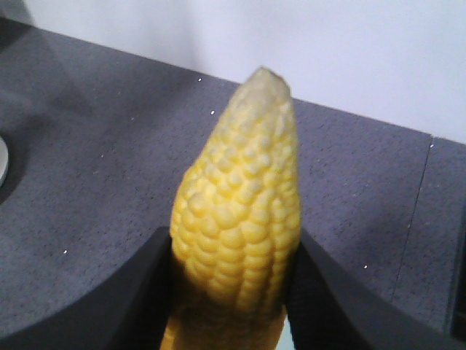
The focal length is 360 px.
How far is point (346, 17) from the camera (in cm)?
47.1
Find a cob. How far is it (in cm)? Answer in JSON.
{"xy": [235, 225], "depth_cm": 9.3}
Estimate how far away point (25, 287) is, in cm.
45.0
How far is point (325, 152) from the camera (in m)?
0.538
